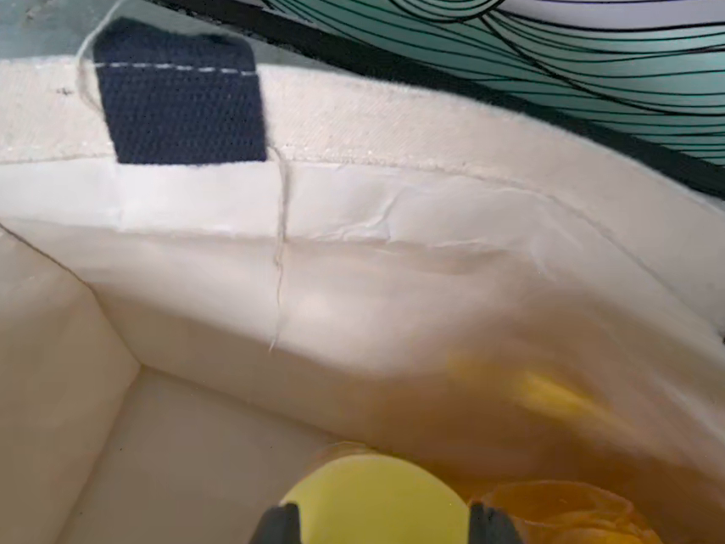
### i need the depth for the spot at pixel x=607, y=277
Reply in plain English.
It's 0.156 meters away.

### Which is closer to the camera if you compare the spot at pixel x=534, y=187 and the spot at pixel x=65, y=246? Reply in plain English.
The spot at pixel x=534, y=187 is the nearer one.

### Say the depth of the spot at pixel x=326, y=42. Reply in plain English.
0.447 meters.

